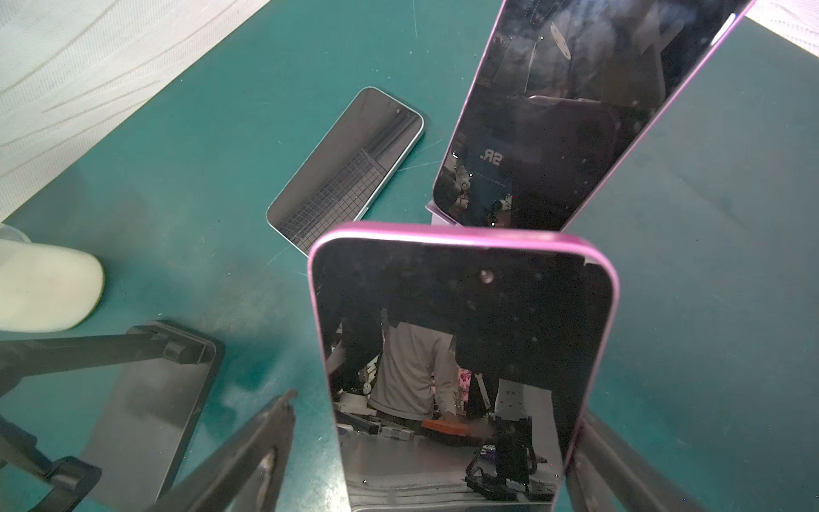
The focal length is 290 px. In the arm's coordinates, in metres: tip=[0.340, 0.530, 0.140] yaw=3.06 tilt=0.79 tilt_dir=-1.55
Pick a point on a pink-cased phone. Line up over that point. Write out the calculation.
Pink-cased phone: pixel (527, 240)
Spot straight below the gripper: (421, 410)
Gap right in the picture ≈ 0.029 m
Gap up in the picture ≈ 0.039 m
Picture right, in the arm's axes = (cos(yaw), sin(yaw)) = (cos(3.06), sin(3.06)) = (-0.997, 0.082)
Picture up, in the arm's axes = (-sin(yaw), cos(yaw)) = (-0.082, -0.997)
Move = gap right × picture right + gap up × picture up = 0.029 × (-0.997, 0.082) + 0.039 × (-0.082, -0.997) = (-0.032, -0.037) m
Target = tip + move = (0.340, 0.530) + (-0.032, -0.037) = (0.308, 0.493) m
Distance to move = √((-0.032)² + (-0.037)²) = 0.049 m
Lined up to begin with (within 0.02 m)? 0.049 ≥ 0.02, so no
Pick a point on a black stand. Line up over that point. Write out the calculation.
Black stand: pixel (166, 354)
Spot straight below the gripper: (421, 410)
Gap right in the picture ≈ -0.191 m
Gap up in the picture ≈ 0.015 m
Picture right, in the arm's axes = (cos(yaw), sin(yaw)) = (cos(3.06), sin(3.06)) = (-0.997, 0.082)
Picture up, in the arm's axes = (-sin(yaw), cos(yaw)) = (-0.082, -0.997)
Move = gap right × picture right + gap up × picture up = -0.191 × (-0.997, 0.082) + 0.015 × (-0.082, -0.997) = (0.189, -0.031) m
Target = tip + move = (0.340, 0.530) + (0.189, -0.031) = (0.529, 0.499) m
Distance to move = √(0.189² + (-0.031)²) = 0.192 m
Lined up to begin with (within 0.02 m)? 0.192 ≥ 0.02, so no
